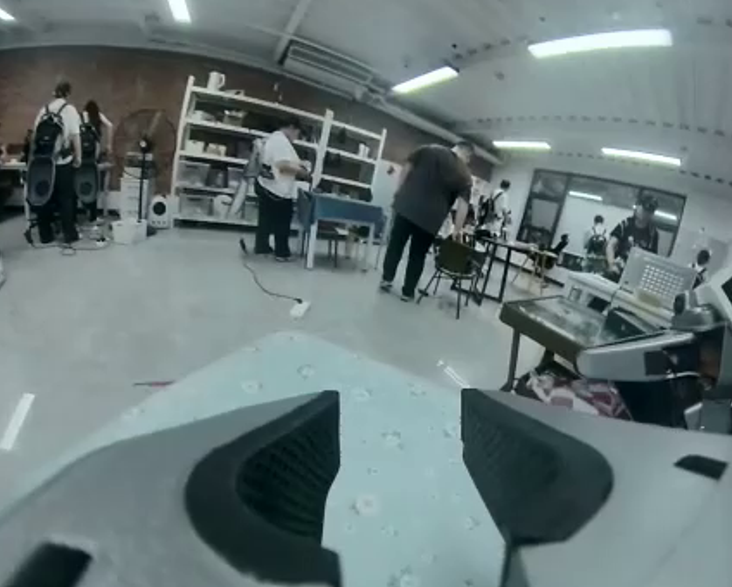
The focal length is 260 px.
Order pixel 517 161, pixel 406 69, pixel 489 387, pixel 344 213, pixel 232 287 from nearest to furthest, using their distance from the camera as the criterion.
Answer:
1. pixel 489 387
2. pixel 232 287
3. pixel 344 213
4. pixel 406 69
5. pixel 517 161

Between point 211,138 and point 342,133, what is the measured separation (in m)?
1.994

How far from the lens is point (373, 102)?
156.85 inches

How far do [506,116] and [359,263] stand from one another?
12.704 ft

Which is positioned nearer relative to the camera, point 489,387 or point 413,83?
point 489,387

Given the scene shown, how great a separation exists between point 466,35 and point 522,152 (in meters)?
3.949

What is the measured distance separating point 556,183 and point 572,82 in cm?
303.2

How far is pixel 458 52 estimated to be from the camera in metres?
2.290

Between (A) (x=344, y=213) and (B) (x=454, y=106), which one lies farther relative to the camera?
(B) (x=454, y=106)

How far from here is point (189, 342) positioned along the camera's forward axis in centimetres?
131.7

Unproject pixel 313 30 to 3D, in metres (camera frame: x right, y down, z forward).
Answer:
(-0.815, -3.385, 2.443)

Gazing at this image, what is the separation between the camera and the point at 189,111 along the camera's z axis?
9.402 ft

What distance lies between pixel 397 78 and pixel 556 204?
4.171m

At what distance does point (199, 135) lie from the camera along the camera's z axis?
10.339 feet

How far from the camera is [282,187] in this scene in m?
2.495

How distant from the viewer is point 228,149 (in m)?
3.218

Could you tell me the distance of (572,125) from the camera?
285.7 cm

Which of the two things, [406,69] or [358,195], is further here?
[358,195]

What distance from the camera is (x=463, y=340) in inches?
76.67

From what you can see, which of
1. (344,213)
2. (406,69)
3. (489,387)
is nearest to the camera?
(489,387)

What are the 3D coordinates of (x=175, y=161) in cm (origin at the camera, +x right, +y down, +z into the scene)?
(-256.4, -165.3, 284.2)

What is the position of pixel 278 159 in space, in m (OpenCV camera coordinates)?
(-0.879, -1.282, 2.325)

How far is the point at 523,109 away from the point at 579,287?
3.775m
